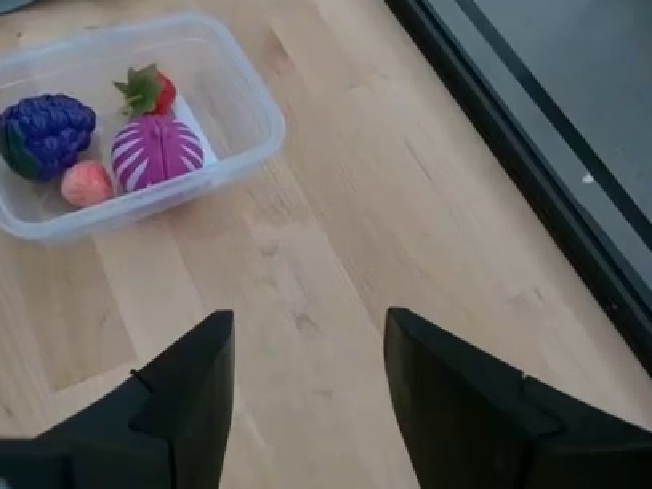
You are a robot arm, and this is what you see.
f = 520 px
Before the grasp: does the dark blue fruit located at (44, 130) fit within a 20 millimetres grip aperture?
No

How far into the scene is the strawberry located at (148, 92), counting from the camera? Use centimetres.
34 centimetres

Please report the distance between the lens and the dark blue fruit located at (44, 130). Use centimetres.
30 centimetres

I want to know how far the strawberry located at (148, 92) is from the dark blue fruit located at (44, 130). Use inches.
3 inches

